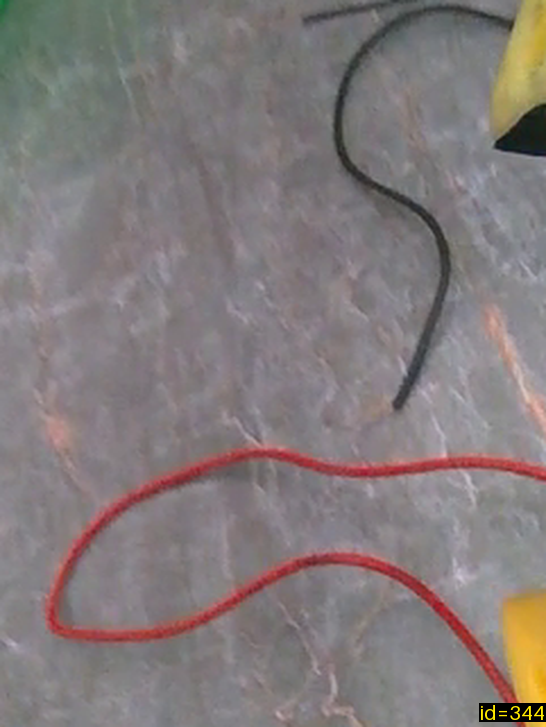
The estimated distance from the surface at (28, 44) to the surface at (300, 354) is 28 centimetres.
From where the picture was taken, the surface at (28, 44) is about 49 centimetres away.
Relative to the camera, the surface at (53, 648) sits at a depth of 30 centimetres.
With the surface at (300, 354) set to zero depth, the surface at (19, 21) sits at 18 centimetres.
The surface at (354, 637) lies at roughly 26 centimetres from the camera.
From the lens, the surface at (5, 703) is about 30 centimetres away.
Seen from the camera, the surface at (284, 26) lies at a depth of 41 centimetres.
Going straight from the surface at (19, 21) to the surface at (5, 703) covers 38 centimetres.
